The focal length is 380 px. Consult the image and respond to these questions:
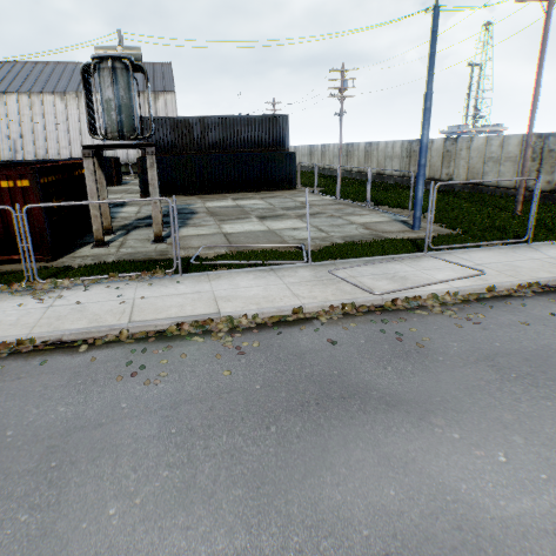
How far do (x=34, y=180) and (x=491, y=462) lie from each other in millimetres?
12522

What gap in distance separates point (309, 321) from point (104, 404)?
4.26 metres

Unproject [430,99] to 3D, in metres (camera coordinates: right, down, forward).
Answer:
(5.45, -6.50, 13.79)

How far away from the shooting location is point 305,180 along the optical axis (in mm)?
37868

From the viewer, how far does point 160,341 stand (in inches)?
282

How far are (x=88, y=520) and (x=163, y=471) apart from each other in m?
0.85

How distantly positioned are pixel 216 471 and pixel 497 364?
486cm

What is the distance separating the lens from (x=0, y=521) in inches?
145

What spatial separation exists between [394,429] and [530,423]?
1.76m

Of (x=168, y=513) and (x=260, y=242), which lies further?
(x=260, y=242)

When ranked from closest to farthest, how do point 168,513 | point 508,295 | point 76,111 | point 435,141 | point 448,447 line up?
1. point 168,513
2. point 448,447
3. point 508,295
4. point 435,141
5. point 76,111

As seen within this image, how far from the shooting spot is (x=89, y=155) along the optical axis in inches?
482

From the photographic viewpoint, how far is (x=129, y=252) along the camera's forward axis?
498 inches

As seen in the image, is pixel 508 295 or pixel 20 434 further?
pixel 508 295

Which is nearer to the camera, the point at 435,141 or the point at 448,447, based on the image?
the point at 448,447

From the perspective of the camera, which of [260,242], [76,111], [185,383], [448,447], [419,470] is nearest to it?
[419,470]

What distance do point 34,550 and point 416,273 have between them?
9.49 metres

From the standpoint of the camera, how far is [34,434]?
4806 millimetres

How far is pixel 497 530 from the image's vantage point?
390 cm

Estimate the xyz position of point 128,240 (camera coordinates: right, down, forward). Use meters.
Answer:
(-5.94, -1.51, 14.32)

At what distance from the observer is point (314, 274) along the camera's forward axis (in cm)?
1031

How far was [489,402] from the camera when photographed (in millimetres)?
5684

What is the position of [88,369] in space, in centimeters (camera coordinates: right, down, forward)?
(-324, 155, 623)
